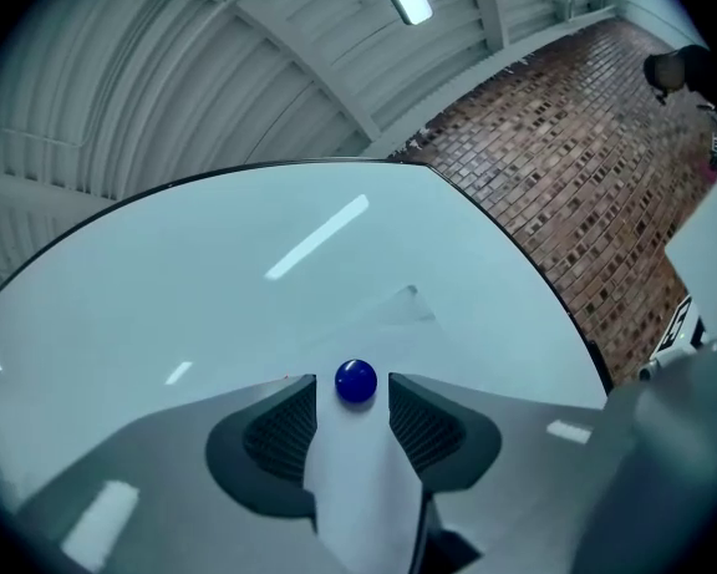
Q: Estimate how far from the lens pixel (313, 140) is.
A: 120.0cm.
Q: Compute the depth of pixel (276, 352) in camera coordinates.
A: 12.4cm.
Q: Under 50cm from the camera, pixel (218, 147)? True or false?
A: False.
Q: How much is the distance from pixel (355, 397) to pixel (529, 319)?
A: 26.2cm.
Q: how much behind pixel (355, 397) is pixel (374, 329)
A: 3.6cm.
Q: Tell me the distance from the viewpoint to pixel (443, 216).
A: 28.8cm.
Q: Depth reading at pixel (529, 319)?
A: 21.0cm.
